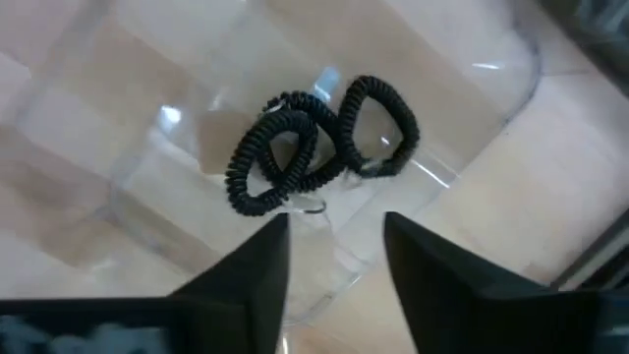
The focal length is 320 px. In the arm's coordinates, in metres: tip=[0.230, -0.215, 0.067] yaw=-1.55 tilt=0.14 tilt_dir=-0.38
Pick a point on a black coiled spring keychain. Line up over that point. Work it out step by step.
Black coiled spring keychain: at (302, 113)
Spot straight below the gripper: (326, 183)
Error right in the image ≈ -0.013 m
Error up in the image ≈ 0.037 m
Image right, in the arm's axes = (cos(yaw), sin(yaw)) = (cos(-1.55), sin(-1.55)) = (0.021, -1.000)
Image up, in the arm's axes = (-sin(yaw), cos(yaw)) = (1.000, 0.021)
Move = error right × image right + error up × image up = -0.013 × (0.021, -1.000) + 0.037 × (1.000, 0.021) = (0.037, 0.014) m
Target = tip + move = (0.230, -0.215) + (0.037, 0.014) = (0.267, -0.201) m
Length of the move = √(0.037² + 0.014²) = 0.040 m
Already lined up (within 0.02 m)? 0.040 ≥ 0.02, so no
